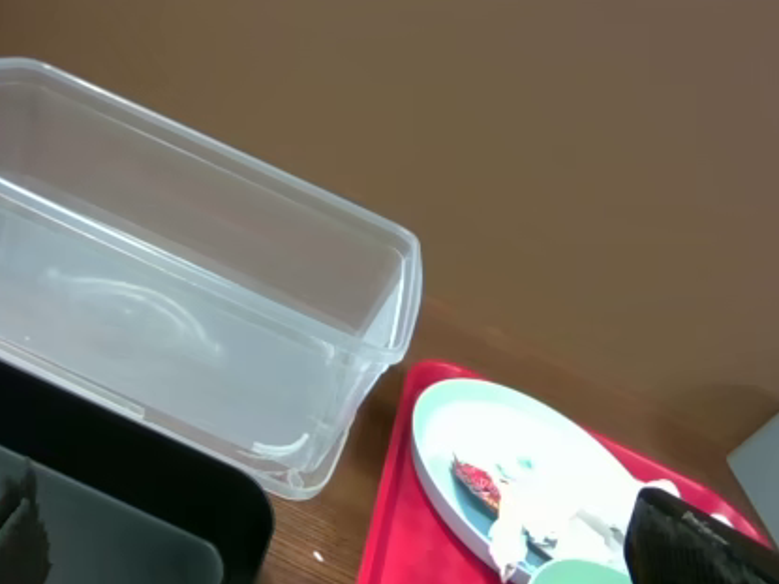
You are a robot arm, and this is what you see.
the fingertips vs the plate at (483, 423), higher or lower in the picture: lower
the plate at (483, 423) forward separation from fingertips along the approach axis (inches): 11.7
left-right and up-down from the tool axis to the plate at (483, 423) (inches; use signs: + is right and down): [4.3, 8.1]
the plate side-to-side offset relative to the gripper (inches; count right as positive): 4.3
